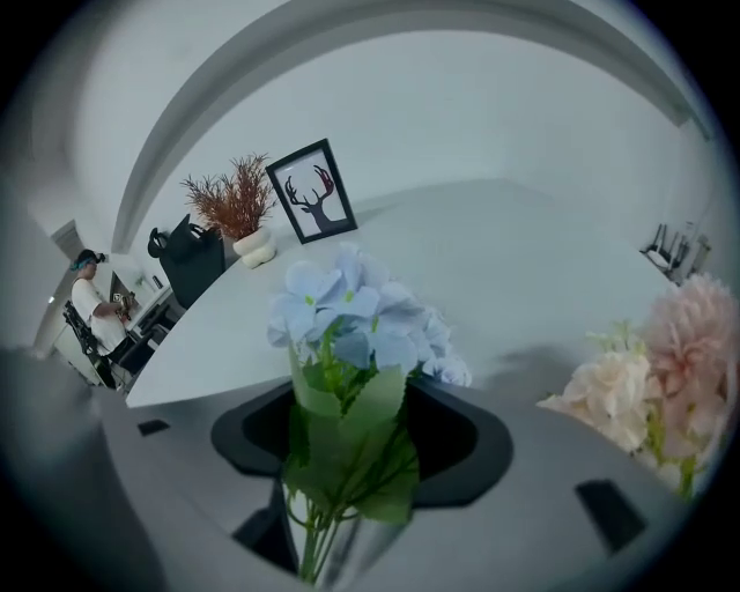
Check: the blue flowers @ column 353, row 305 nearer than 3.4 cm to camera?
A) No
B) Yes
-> A
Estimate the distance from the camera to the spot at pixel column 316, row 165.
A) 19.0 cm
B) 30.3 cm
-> B
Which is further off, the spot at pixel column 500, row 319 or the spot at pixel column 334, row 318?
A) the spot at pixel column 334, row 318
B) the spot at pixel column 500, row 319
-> B
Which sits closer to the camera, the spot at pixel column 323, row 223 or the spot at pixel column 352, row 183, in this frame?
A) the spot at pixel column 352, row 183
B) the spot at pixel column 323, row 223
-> B
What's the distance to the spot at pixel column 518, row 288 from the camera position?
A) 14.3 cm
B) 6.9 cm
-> A
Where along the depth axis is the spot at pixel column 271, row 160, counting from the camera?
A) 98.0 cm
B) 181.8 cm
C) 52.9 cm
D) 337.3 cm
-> C
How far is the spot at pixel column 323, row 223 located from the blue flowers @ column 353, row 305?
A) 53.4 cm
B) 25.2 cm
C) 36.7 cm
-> C
